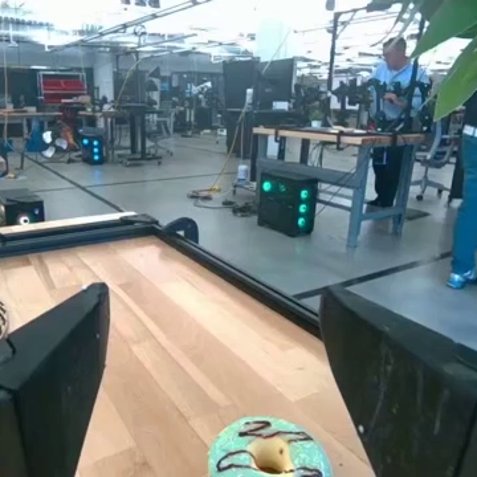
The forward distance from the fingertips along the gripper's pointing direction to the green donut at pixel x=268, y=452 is 5.0 inches.
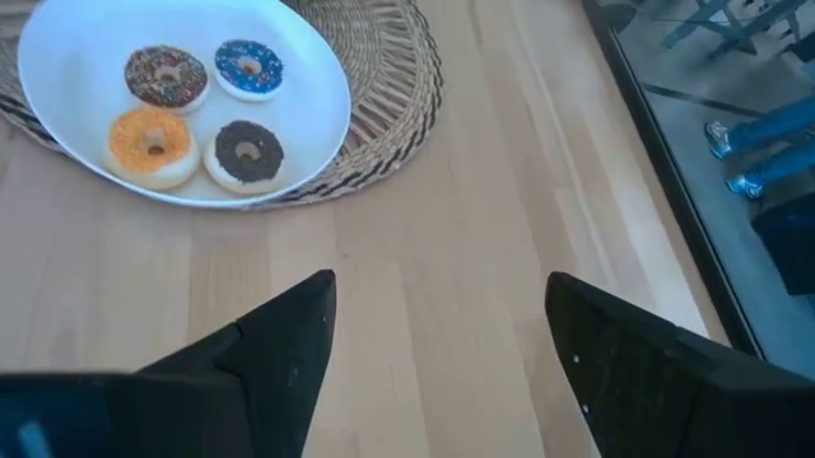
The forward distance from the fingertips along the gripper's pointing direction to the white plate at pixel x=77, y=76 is 7.0 inches.
